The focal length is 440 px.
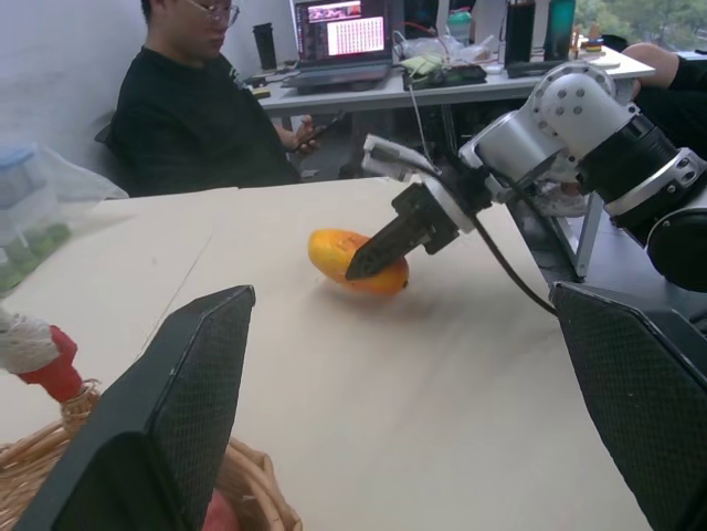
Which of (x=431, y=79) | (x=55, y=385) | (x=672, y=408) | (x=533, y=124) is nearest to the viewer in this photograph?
(x=672, y=408)

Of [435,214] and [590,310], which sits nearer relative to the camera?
[590,310]

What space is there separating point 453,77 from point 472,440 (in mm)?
1177

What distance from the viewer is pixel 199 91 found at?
1017mm

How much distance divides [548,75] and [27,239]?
74.2 centimetres

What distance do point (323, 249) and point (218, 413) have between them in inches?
14.90

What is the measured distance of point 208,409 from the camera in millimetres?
72

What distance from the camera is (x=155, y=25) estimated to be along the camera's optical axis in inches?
37.97

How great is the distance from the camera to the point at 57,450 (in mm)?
267

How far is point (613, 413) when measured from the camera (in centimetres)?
7.9

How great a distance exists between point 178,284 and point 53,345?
0.34 metres

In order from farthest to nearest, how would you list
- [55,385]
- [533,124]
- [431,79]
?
[431,79] > [533,124] > [55,385]

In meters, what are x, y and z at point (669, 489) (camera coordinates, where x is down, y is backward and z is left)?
(0.034, -0.066, -0.048)

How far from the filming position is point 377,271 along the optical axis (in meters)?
0.41

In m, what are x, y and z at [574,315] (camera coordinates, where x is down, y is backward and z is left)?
(0.011, -0.094, -0.048)

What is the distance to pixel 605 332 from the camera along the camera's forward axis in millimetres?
81

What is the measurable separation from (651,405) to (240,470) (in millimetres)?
189

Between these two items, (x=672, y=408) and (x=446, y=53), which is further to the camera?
(x=446, y=53)

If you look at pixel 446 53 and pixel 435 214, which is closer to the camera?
pixel 435 214

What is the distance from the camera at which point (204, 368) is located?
7.2 centimetres

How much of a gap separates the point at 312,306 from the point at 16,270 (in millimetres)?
482

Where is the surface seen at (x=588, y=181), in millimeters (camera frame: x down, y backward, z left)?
(-67, -342, -186)

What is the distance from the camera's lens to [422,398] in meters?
0.35
